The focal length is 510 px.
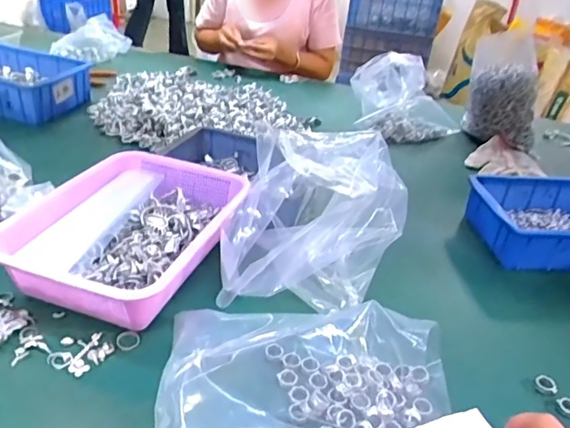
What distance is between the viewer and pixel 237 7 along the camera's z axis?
141.6 cm

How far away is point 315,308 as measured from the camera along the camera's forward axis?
2.075 ft

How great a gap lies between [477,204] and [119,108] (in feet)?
2.392

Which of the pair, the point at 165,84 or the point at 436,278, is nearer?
the point at 436,278

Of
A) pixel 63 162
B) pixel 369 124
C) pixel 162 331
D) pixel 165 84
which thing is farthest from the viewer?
pixel 165 84

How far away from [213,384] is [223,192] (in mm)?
336

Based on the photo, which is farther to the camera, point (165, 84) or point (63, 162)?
point (165, 84)

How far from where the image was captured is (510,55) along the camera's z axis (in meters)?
0.958

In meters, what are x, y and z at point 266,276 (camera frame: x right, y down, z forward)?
(-0.024, 0.079, 0.640)

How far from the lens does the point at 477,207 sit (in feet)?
2.570

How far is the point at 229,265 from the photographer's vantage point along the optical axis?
63.2 centimetres

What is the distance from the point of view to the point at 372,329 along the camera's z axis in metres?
0.483

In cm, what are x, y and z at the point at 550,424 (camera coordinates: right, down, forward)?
(19.7, 15.6, 37.8)

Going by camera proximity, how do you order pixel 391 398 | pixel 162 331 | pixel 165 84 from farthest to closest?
pixel 165 84 → pixel 162 331 → pixel 391 398

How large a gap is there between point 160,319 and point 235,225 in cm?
14.4

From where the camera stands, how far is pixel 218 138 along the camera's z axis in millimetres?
897

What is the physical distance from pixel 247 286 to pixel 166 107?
60.0cm

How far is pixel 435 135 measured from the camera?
1095mm

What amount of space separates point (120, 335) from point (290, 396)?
0.198 metres

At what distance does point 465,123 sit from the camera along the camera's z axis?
1.113 meters

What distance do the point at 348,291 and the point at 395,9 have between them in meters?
2.200

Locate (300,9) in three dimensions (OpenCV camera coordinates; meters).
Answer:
(0.042, -0.557, 1.386)

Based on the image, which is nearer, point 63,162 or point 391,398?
point 391,398
